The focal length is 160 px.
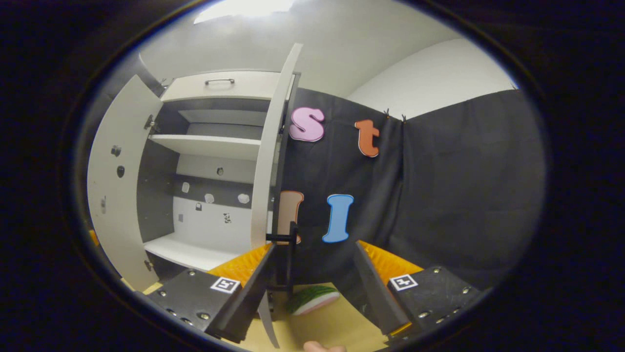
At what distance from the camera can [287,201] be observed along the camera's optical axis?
2.406ft

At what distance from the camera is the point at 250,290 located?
67mm

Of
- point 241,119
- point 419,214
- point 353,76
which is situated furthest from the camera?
point 353,76

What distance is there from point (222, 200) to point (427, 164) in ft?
3.59

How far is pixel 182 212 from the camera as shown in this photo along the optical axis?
21.30 inches

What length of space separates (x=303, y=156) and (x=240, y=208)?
409 millimetres

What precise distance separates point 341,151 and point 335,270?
2.722 ft

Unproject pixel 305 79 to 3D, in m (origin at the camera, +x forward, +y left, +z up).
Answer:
(1.630, 0.102, 1.447)

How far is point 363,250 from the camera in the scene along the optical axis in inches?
4.80

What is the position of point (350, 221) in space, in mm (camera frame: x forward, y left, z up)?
(843, -209, -269)

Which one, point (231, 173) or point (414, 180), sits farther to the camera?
point (414, 180)

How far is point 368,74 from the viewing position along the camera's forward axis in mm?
1406

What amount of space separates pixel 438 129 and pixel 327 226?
92.1 cm

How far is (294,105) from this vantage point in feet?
2.46

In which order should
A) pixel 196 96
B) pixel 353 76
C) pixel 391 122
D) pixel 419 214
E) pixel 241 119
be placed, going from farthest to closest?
pixel 353 76, pixel 391 122, pixel 419 214, pixel 241 119, pixel 196 96

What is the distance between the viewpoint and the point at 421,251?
636mm

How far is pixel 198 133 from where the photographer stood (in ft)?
1.80

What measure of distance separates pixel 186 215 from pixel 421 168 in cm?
128.8

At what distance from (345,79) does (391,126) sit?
4.056 feet

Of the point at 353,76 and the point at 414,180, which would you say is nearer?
the point at 414,180

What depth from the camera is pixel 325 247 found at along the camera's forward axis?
0.83 metres

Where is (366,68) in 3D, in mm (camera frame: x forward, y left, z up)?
(1311, -621, 1462)
